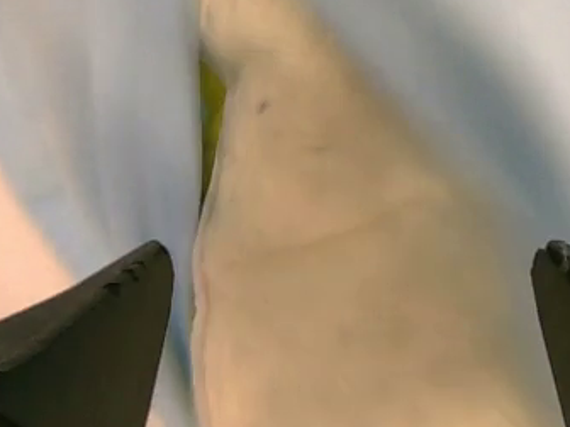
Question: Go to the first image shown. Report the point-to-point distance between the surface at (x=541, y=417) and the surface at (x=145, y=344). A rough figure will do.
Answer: 135 mm.

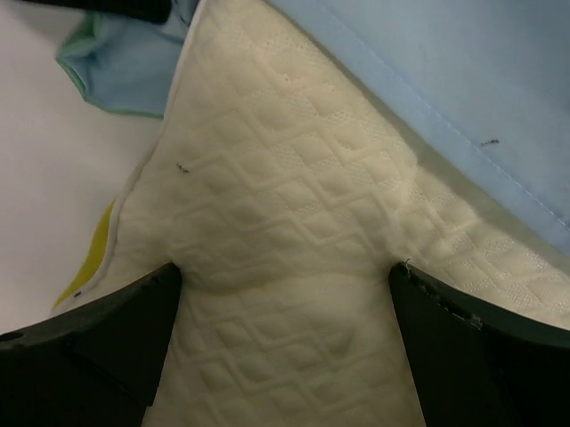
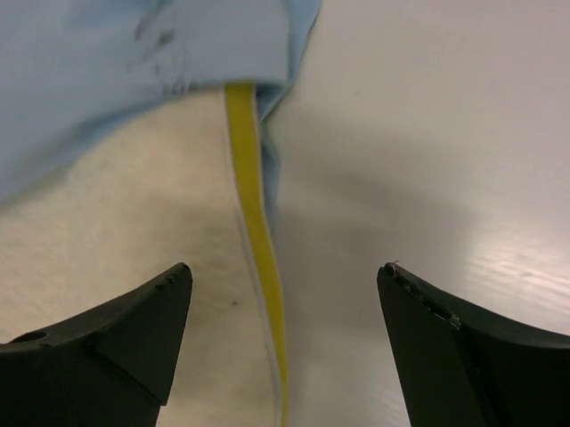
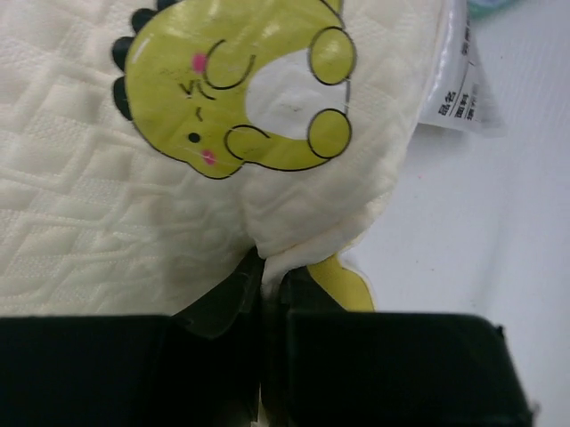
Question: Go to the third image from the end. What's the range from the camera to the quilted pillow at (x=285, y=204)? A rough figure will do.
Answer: 133 mm.

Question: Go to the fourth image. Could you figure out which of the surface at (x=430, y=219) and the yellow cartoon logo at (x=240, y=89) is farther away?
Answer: The surface at (x=430, y=219).

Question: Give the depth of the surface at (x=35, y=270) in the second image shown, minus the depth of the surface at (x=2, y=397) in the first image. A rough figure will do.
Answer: 118 mm.

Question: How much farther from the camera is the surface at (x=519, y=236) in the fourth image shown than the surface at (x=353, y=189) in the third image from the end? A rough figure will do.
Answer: 68 mm.

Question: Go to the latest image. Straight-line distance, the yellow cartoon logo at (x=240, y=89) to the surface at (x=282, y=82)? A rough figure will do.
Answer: 11 mm.

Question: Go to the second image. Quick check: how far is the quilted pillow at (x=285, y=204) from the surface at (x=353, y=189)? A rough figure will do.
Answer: 27 mm.

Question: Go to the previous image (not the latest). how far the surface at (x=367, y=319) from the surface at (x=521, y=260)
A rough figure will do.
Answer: 92 mm.

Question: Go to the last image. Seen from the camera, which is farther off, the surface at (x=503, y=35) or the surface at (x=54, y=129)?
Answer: The surface at (x=503, y=35).

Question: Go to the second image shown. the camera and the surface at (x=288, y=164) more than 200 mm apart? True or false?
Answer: False.

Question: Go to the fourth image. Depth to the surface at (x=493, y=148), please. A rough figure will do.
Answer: 184 mm.

